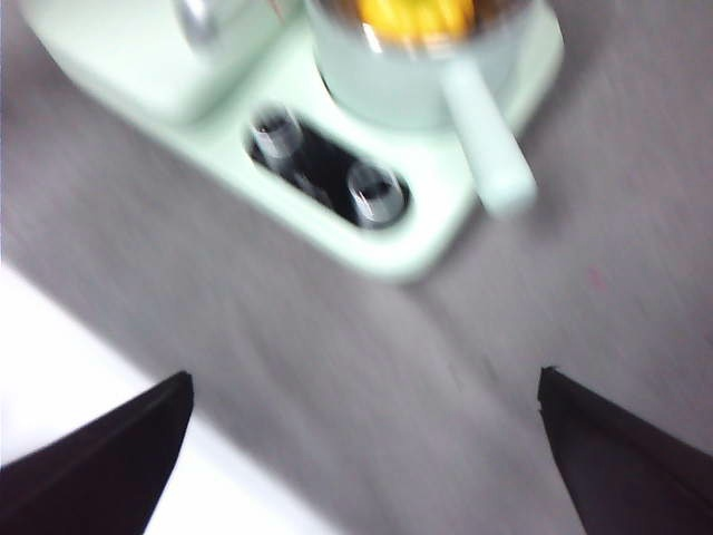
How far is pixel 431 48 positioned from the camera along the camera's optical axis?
288mm

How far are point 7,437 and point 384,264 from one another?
11.70 inches

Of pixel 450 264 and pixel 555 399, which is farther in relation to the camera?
pixel 450 264

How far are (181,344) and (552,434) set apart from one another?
320 mm

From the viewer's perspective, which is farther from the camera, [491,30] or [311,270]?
[311,270]

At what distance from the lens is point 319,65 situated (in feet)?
1.276

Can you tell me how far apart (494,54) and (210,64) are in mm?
194

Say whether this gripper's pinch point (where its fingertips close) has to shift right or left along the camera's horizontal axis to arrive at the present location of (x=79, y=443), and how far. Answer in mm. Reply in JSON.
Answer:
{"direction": "left", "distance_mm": 51}

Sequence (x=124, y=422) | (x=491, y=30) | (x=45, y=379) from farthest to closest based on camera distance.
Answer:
(x=45, y=379), (x=491, y=30), (x=124, y=422)

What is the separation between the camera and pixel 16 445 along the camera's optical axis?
357 millimetres

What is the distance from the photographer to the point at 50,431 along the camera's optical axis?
359mm

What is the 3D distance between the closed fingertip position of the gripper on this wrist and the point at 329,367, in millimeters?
250

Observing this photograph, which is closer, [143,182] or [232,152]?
[232,152]

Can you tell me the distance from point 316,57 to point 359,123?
69 mm

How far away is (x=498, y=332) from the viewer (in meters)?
0.372

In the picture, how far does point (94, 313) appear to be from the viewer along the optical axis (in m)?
0.389

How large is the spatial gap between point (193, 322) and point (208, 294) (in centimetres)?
2.4

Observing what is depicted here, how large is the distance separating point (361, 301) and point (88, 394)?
0.210 metres

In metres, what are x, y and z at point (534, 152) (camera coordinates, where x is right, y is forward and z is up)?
(0.142, 0.424, 0.096)

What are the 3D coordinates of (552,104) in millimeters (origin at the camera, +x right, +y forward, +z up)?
(162, 439, 141)

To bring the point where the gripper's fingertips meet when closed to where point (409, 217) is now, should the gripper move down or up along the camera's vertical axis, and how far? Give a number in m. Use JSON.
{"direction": "up", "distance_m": 0.063}

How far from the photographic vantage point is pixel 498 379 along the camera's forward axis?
0.361 meters

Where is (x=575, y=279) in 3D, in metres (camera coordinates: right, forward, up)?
(0.160, 0.385, -0.010)

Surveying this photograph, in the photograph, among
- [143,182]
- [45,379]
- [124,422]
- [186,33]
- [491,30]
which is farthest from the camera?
[143,182]

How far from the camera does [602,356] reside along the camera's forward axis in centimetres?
36.4

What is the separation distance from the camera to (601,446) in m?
0.094

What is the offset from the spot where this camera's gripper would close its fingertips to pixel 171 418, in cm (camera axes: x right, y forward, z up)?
(-4.3, -1.3, -0.4)
